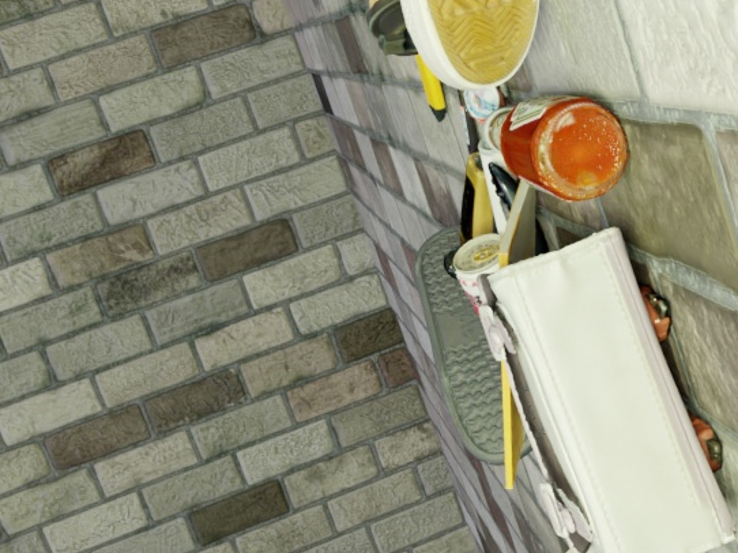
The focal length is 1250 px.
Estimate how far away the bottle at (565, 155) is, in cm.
80.5
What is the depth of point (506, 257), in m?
0.952
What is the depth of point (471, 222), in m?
1.119
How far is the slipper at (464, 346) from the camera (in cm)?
125.5
